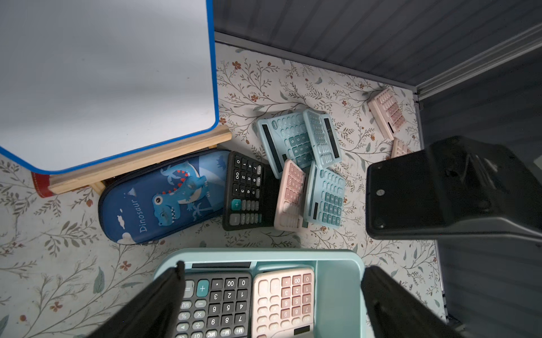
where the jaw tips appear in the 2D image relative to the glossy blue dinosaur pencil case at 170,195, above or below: below
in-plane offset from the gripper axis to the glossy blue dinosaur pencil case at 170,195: left by 15.9 centimeters, down by 8.4 centimeters
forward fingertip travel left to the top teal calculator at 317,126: 33.6 centimeters
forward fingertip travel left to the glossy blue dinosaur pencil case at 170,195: 19.0 centimeters
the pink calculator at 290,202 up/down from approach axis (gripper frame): down by 12.5 centimeters
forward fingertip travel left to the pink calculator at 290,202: 22.9 centimeters
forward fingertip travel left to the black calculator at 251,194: 22.3 centimeters
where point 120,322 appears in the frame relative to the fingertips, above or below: below
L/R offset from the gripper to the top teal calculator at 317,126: right by 9.9 centimeters
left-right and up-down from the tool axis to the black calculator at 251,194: left by 3.4 centimeters, down by 10.4 centimeters
